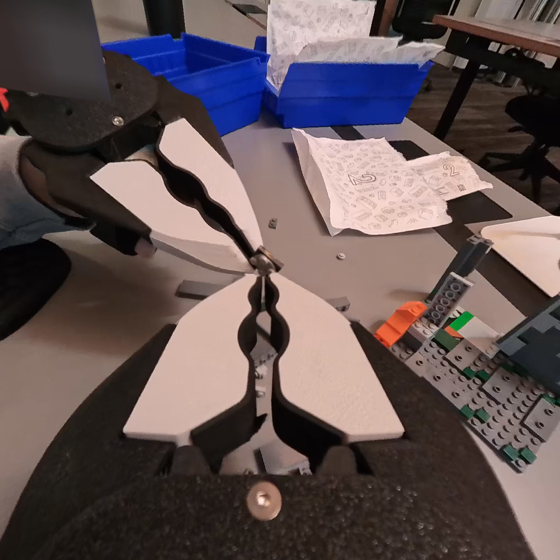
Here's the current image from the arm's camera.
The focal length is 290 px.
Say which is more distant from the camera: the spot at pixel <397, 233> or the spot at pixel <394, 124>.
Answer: the spot at pixel <394, 124>
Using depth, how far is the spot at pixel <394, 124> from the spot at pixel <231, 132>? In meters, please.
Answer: 0.35m
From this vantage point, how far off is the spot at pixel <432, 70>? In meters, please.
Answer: 4.40m
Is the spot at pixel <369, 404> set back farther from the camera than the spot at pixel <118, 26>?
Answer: nope
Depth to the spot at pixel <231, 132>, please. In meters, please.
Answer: 0.54m
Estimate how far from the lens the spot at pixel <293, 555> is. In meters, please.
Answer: 0.04m
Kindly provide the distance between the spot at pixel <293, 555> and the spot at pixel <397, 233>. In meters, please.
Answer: 0.38m
